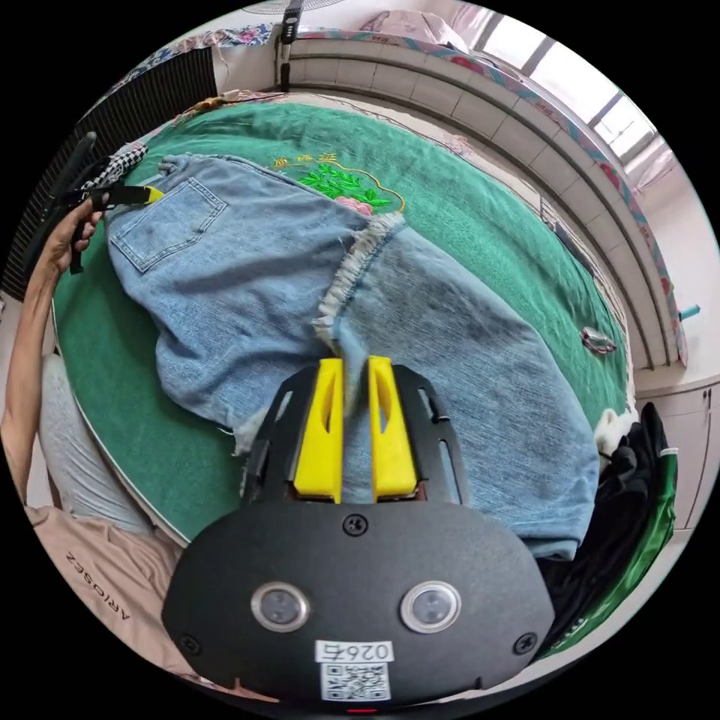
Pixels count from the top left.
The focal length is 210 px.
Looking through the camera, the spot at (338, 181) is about 23 cm away.
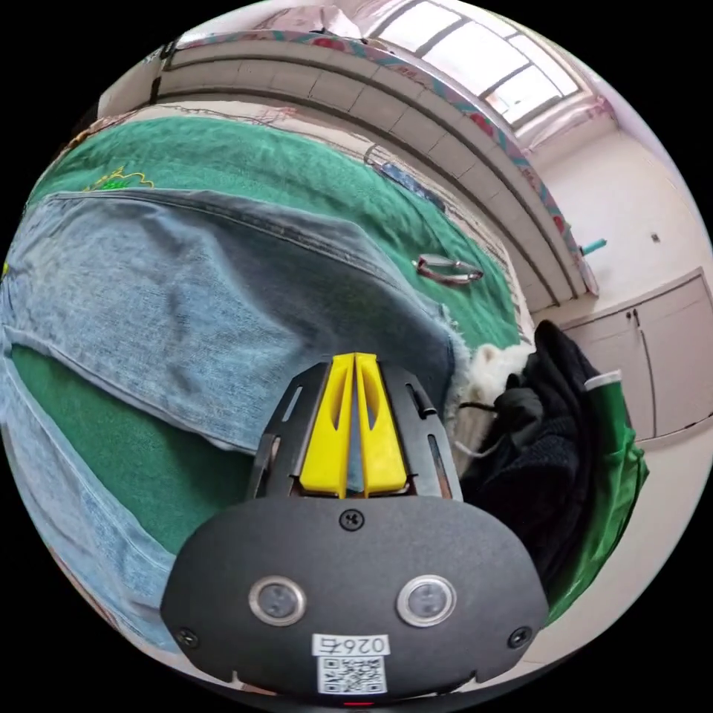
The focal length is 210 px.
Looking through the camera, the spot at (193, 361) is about 13 cm away.
